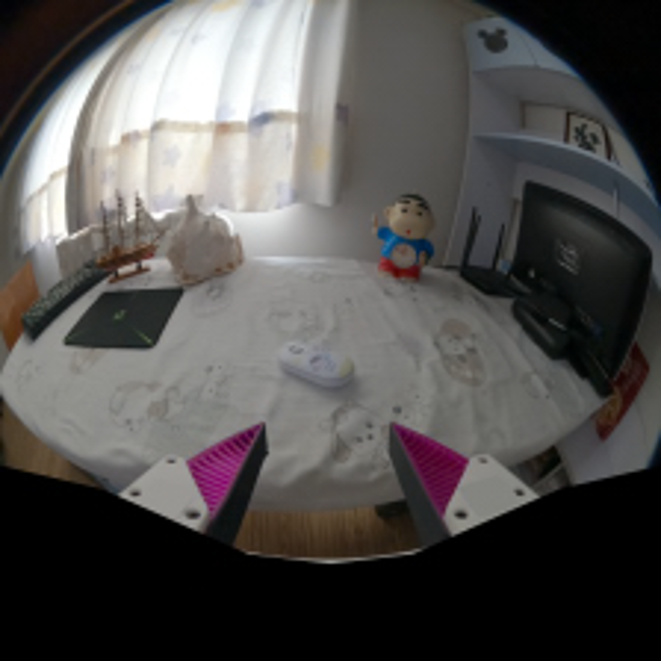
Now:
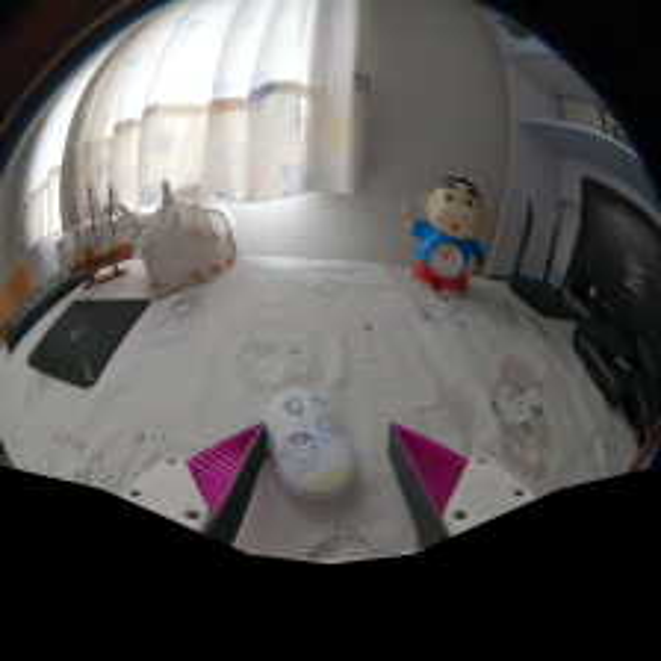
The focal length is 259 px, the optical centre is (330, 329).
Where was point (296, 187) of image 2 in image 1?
[286, 200]
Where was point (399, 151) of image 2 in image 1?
[369, 168]
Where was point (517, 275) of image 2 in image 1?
[465, 265]
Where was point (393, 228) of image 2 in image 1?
[364, 231]
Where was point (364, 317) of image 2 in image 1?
[345, 294]
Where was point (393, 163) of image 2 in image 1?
[364, 178]
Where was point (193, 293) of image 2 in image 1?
[219, 282]
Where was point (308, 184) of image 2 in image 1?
[294, 197]
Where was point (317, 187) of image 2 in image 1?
[301, 199]
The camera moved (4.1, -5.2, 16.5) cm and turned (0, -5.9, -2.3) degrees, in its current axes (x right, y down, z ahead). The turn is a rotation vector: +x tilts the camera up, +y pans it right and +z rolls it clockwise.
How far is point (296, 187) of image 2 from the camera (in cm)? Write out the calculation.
In image 1: (286, 200)
Lens distortion: too large to triangulate
Depth by eye ≈ 58.0 cm
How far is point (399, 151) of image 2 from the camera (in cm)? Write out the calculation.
In image 1: (369, 168)
Lens distortion: too large to triangulate
Depth by eye ≈ 57.5 cm
